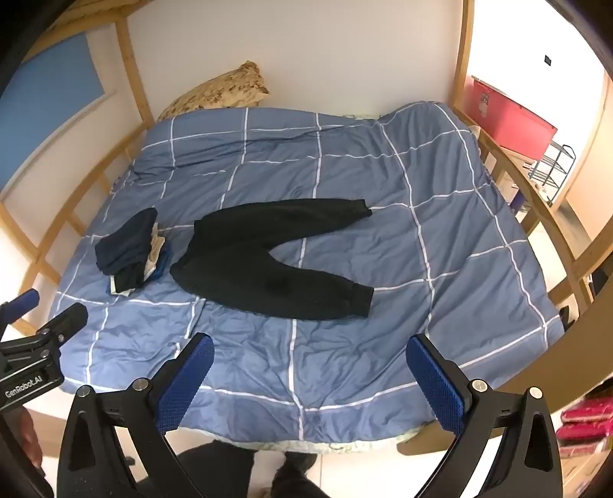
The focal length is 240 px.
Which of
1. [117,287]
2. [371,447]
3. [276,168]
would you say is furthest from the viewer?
[276,168]

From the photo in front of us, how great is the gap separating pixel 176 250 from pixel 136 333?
285 mm

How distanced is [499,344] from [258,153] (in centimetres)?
104.1

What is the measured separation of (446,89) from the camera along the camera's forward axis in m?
0.906

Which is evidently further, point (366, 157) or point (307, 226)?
point (366, 157)

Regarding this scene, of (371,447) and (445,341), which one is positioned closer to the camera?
(371,447)

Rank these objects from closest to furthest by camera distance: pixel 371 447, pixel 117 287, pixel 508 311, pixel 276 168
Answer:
pixel 371 447 → pixel 508 311 → pixel 117 287 → pixel 276 168

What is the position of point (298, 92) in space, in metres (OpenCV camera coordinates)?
(-0.063, -0.925, 1.042)

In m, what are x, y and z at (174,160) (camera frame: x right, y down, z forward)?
(-0.606, -0.458, 0.859)

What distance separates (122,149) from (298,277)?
1298 millimetres

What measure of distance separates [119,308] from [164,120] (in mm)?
829

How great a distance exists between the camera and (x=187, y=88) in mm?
959

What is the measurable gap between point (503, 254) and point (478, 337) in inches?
11.33

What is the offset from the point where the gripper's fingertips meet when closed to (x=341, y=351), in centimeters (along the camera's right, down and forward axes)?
(6.6, 14.8, 34.0)

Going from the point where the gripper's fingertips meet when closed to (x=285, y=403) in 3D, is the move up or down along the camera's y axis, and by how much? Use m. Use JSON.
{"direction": "down", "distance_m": 0.240}

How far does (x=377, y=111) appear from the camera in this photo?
1.104 meters

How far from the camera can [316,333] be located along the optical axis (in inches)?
20.04

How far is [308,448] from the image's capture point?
0.376 metres

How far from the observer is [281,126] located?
92.3 cm

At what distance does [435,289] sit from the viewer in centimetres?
51.7

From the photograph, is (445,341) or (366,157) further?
(366,157)

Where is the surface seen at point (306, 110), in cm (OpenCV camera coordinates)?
(-1.9, -85.6, 112.5)

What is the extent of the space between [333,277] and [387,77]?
115.9 centimetres

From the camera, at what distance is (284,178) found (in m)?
0.775

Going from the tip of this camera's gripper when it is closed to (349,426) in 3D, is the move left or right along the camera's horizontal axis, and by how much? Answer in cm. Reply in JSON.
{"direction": "right", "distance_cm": 7.5}

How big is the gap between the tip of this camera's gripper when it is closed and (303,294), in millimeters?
417

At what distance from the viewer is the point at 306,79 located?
3.211ft
